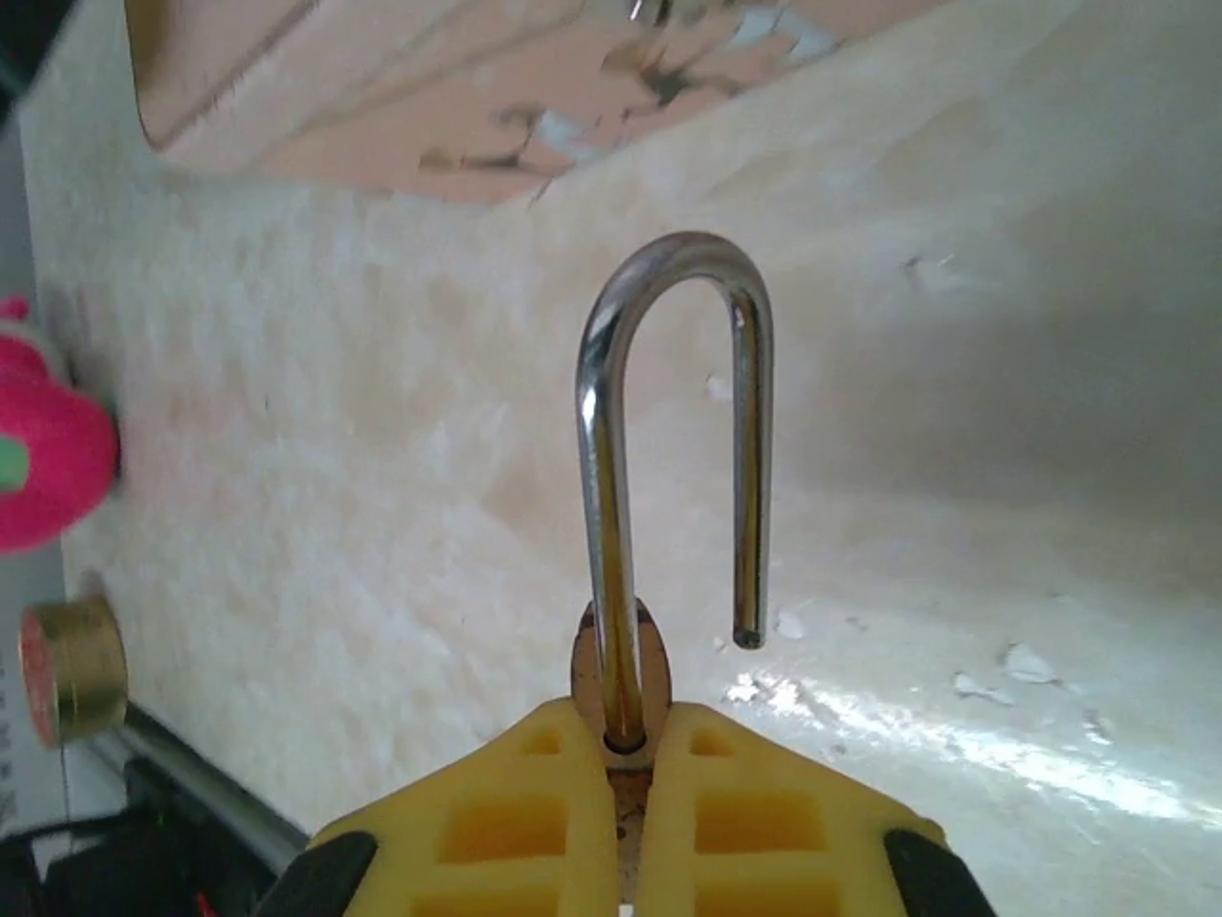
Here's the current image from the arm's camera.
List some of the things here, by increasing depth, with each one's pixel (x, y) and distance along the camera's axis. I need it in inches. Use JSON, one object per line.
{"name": "pink box", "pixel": [453, 100], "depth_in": 5.6}
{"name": "pink plush toy", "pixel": [58, 446], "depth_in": 17.0}
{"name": "gold tape roll", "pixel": [71, 654], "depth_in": 19.0}

